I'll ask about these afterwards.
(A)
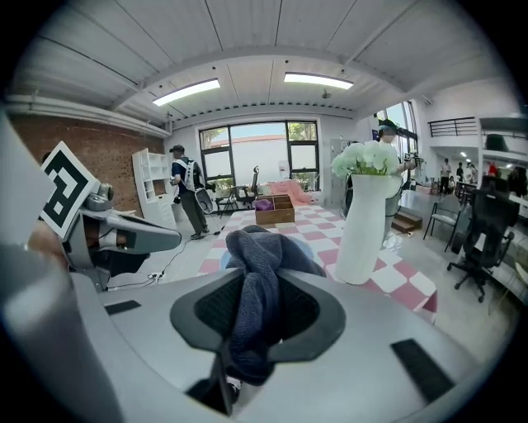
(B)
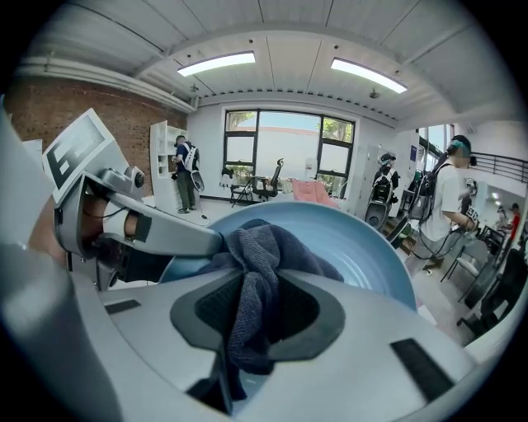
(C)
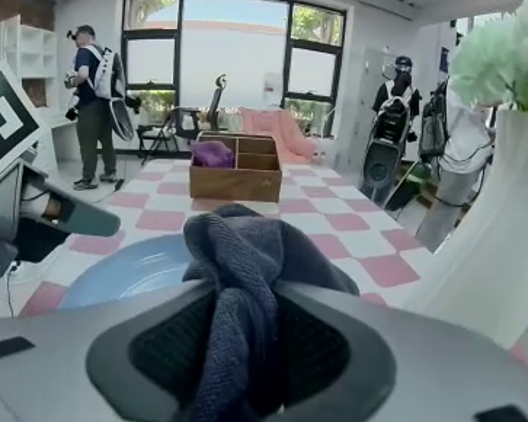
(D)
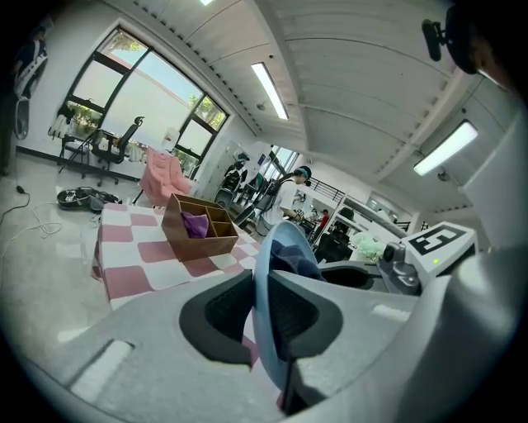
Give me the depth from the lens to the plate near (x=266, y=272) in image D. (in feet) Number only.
0.3
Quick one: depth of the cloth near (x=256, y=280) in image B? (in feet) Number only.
0.3
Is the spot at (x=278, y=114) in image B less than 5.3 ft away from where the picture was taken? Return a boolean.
false
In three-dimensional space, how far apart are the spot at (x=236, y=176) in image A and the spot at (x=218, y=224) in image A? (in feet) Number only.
5.0
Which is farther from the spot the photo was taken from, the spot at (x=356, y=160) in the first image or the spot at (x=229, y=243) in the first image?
spot at (x=356, y=160) in the first image
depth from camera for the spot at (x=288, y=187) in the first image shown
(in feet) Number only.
8.3
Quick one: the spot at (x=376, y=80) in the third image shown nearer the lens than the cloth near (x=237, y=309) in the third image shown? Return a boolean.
false
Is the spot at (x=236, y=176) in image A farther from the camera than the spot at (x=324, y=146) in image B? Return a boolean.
true
